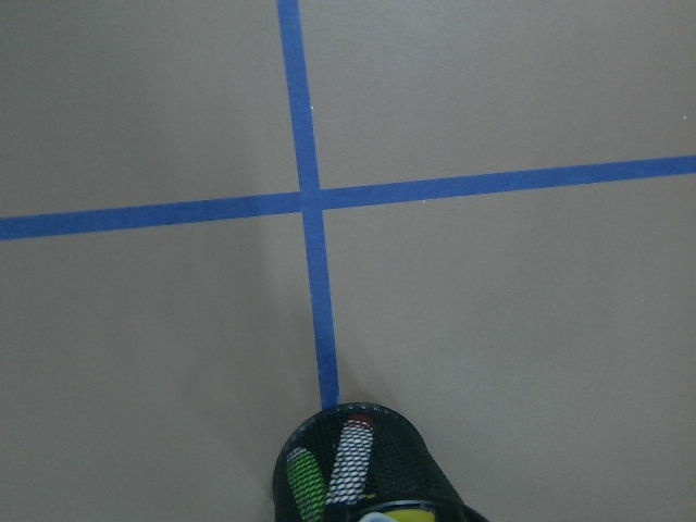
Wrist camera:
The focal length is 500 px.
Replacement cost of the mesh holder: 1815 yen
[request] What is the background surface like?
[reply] A plain, flat grey surface
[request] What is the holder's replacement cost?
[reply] The replacement cost of the holder is 1815 yen.
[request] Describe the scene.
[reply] A flat grey surface is marked with two blue strips that cross each other. At the bottom edge is a black mesh holder with a few colourful items inside, including a green one and a white one with a red end.
[request] the lime green pen near (306, 483) vs the spot at (445, 188), which is further away
Reply in plain English.
[reply] It's the spot at (445, 188).
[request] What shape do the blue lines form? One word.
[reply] Cross
[request] In this picture, how far from the camera is the red-capped white pen near (350, 458)? Reply in plain English.
[reply] It's roughly 20.7cm from the lens.
